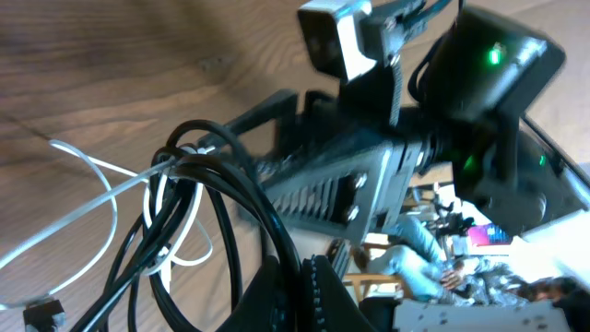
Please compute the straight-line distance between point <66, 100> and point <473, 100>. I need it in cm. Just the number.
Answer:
32.1
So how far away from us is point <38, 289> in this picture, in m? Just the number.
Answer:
0.220
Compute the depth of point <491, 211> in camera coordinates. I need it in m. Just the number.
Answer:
0.235
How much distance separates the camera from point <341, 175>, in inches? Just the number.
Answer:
6.1
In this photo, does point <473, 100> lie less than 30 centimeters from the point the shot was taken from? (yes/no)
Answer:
yes
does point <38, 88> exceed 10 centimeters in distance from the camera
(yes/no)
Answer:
yes
